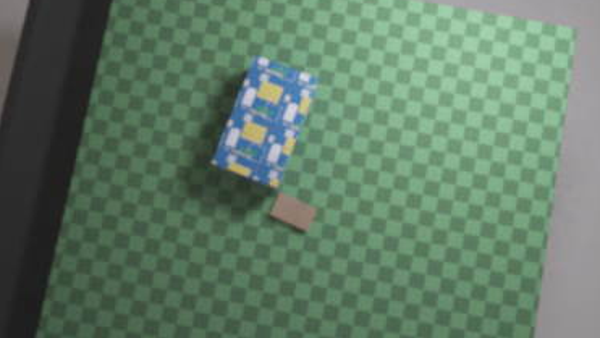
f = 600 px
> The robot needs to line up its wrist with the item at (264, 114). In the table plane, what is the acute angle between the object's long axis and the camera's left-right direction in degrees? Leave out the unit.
69
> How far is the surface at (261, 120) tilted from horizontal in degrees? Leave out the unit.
0
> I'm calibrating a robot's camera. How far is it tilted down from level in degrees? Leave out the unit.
81
